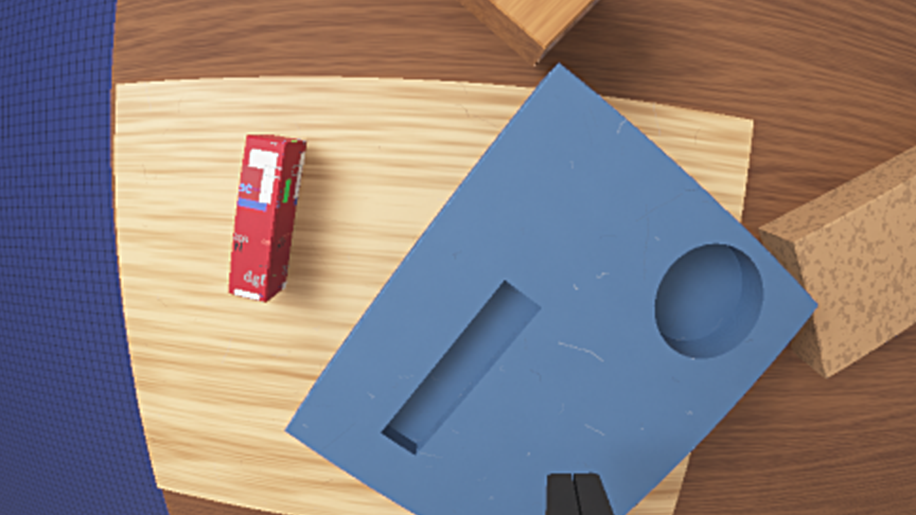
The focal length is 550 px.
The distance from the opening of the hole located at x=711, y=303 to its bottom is 18 mm.
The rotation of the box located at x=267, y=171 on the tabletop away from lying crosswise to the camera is 78 deg.
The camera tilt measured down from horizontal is 77 deg.
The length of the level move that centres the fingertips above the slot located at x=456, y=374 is 37 mm.
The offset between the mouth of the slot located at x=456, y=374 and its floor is 8 mm.
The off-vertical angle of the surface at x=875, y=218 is 90 deg.
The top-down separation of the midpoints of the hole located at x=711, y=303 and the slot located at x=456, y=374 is 91 mm.
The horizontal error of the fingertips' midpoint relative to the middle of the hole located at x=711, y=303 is 66 mm.
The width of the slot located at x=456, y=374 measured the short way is 16 mm.
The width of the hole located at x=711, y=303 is 42 mm.
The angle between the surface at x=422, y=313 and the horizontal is 0 deg.
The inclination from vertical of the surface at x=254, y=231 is 90 deg.
